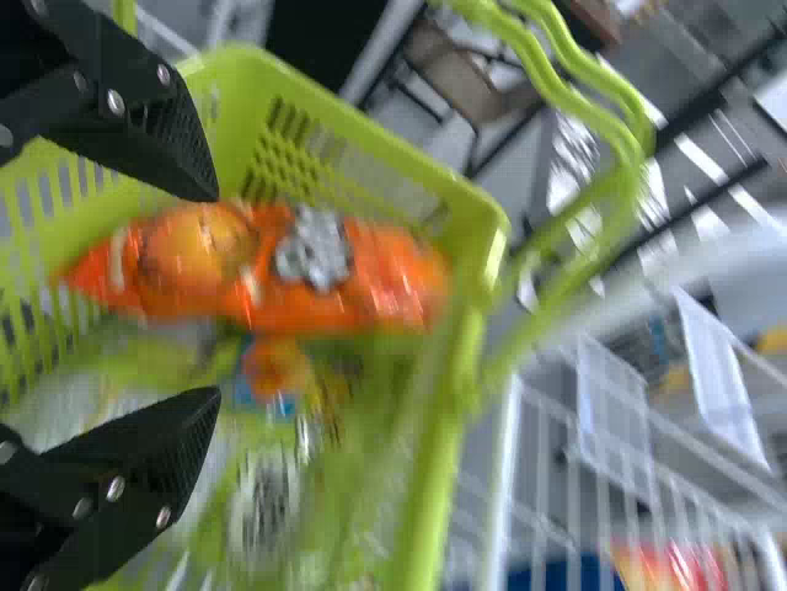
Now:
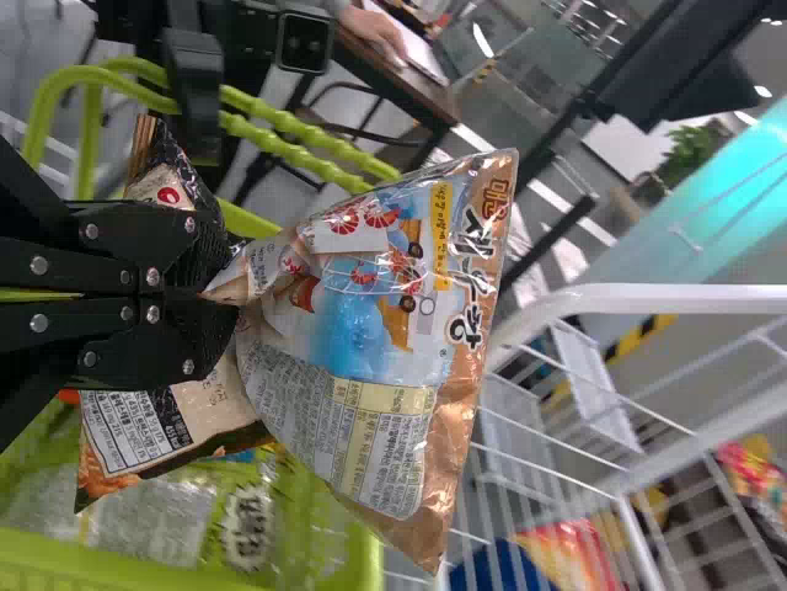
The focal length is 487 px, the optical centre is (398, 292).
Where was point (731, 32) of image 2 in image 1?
out of view
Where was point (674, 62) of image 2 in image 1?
out of view
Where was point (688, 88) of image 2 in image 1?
out of view
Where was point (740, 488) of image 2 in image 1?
out of view
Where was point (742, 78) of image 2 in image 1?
out of view
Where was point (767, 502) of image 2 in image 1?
out of view
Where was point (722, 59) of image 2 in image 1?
out of view
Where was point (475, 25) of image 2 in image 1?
out of view
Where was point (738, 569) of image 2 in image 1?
out of view
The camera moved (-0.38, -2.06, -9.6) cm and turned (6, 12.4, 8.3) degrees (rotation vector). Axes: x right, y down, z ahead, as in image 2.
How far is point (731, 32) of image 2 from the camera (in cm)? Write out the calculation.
Match in image 1: out of view, so can't triangulate
Depth ≈ 140.5 cm
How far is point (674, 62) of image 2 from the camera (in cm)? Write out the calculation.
Match in image 1: out of view, so can't triangulate
Depth ≈ 148.8 cm
